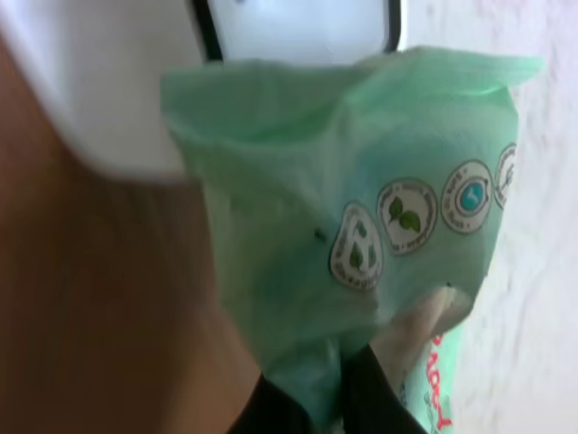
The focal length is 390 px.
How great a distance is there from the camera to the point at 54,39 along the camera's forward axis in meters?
0.13

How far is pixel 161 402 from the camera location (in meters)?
0.22

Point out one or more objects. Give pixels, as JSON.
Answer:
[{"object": "green packet", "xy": [349, 206]}]

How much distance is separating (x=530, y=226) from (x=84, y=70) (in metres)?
0.24

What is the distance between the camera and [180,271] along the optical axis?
207 millimetres

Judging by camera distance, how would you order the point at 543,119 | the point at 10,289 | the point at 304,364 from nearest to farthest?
the point at 304,364, the point at 10,289, the point at 543,119

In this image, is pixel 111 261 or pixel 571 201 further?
pixel 571 201

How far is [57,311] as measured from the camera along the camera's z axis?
0.521ft

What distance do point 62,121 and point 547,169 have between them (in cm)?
22.7

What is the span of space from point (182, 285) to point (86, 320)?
0.167ft

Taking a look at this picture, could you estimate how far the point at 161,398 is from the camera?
217mm

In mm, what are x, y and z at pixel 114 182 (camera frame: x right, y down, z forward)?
(-72, -14, 166)

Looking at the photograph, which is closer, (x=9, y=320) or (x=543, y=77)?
(x=9, y=320)

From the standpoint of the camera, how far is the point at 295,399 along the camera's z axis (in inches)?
2.69

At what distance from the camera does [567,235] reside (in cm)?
21.9

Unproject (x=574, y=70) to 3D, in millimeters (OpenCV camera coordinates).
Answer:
(129, -66, 167)

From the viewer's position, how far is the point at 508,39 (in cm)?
17.2

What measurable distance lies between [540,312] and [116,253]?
0.896ft
